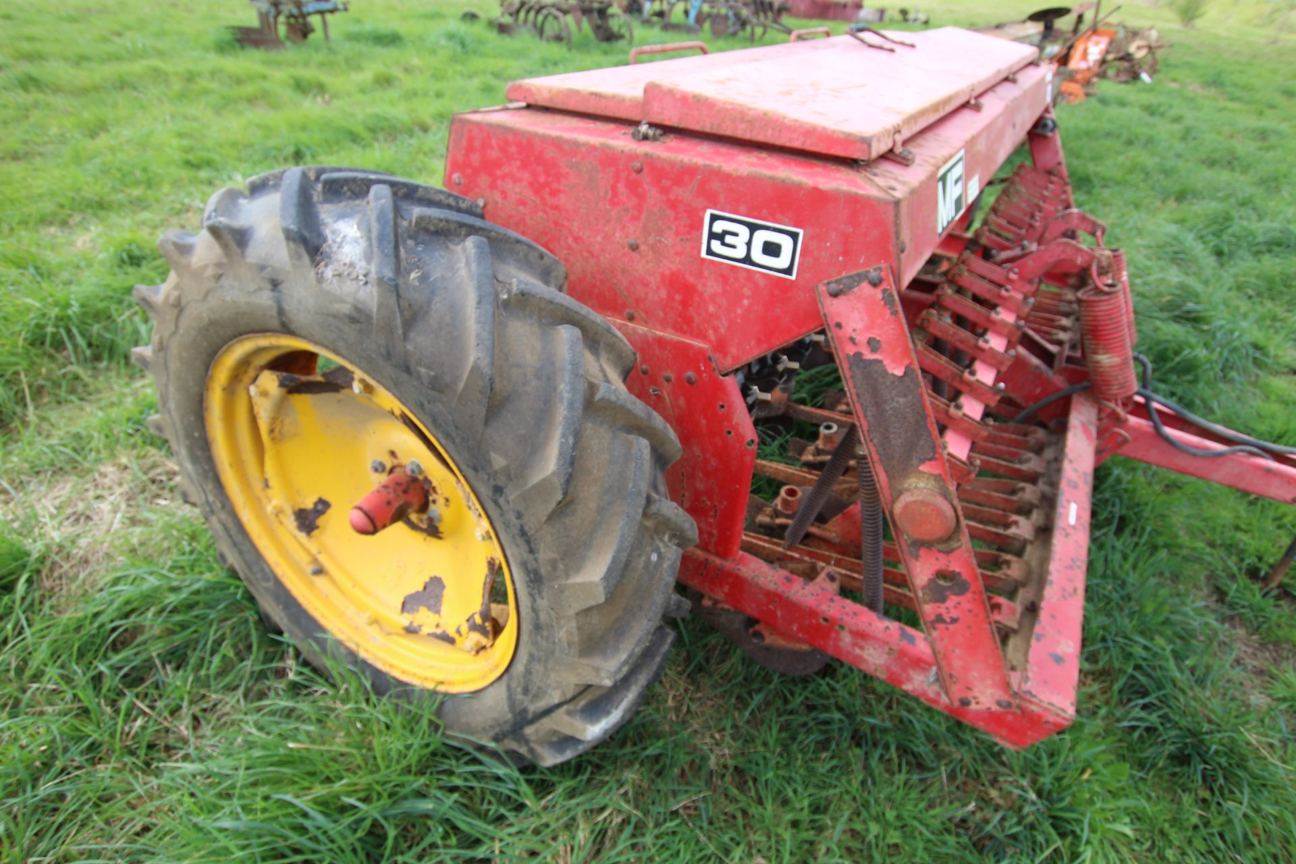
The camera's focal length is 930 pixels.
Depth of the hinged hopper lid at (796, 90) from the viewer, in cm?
The camera is 192.2 centimetres from the hinged hopper lid at (796, 90).

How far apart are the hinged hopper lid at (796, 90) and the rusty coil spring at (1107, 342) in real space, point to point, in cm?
Best guess: 115.6 centimetres.

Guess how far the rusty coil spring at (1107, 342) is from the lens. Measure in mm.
2457 millimetres or so.

